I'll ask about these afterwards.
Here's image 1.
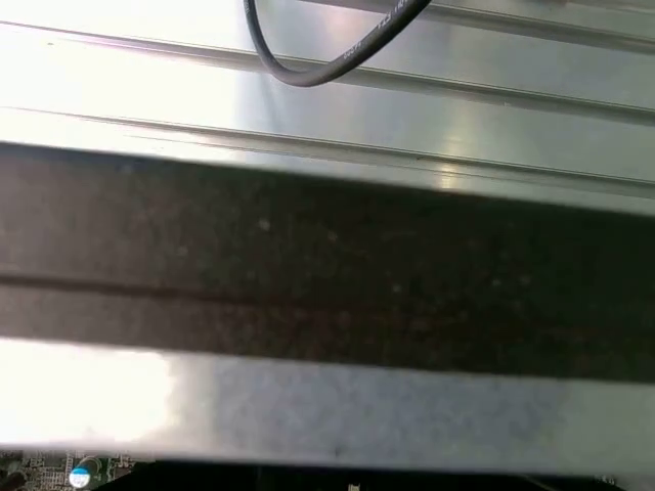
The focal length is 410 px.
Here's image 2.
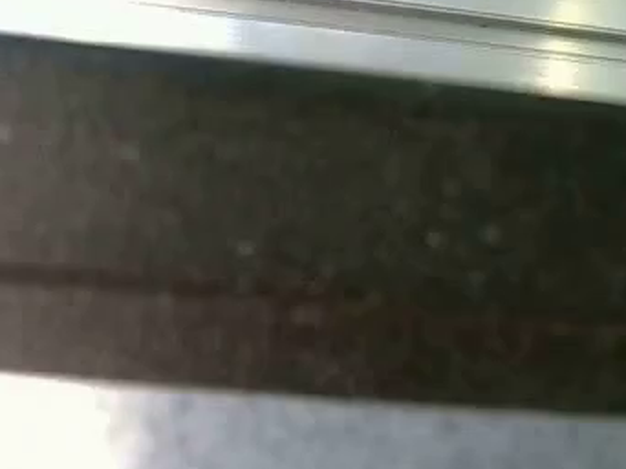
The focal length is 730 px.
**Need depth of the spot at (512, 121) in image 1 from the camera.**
around 22.6 cm

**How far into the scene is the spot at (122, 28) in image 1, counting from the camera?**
around 19.9 cm

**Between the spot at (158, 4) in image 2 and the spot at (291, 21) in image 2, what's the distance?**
around 3.9 cm

